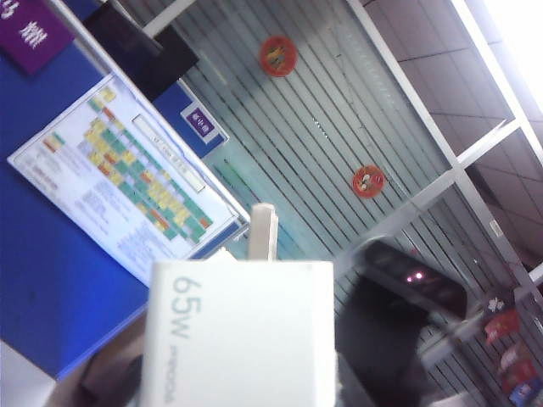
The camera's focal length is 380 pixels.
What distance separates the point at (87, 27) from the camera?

0.75m

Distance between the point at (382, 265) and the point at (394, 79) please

1.80m

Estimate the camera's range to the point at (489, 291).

2.19m

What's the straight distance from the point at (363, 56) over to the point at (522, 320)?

1.74m

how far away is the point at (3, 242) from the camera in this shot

0.61m

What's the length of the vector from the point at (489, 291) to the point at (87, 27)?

2.28m

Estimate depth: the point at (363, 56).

1.80m

